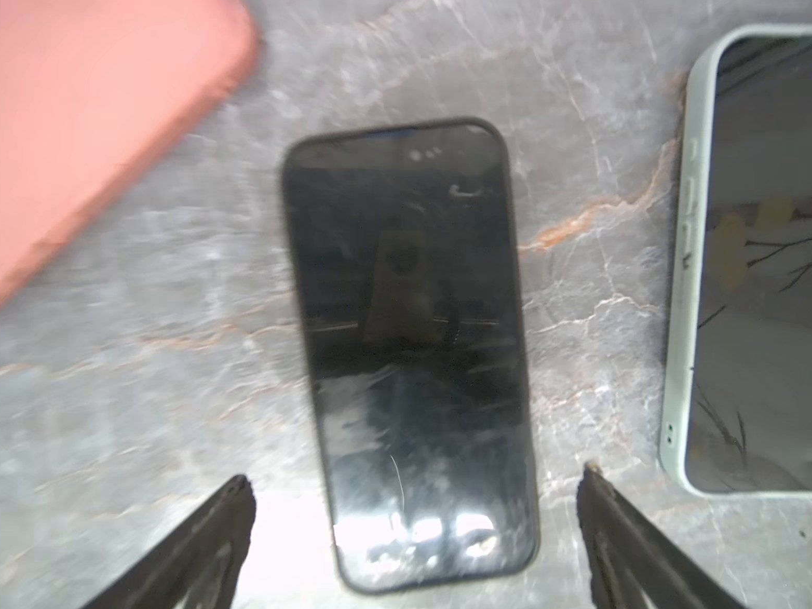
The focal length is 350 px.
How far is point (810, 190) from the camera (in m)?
0.12
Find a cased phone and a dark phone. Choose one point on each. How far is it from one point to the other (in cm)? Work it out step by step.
Cased phone: at (785, 267), depth ≈ 12.0 cm
Dark phone: at (408, 348), depth ≈ 12.0 cm
Difference in the image plane ≈ 13.1 cm
Depth difference = 12.0 - 12.0 = 0.0 cm
Total distance = √(difference in the image plane² + depth difference²) = √(13.1² + 0.0²) = 13.1 cm
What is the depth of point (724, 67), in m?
0.12
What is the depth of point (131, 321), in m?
0.12
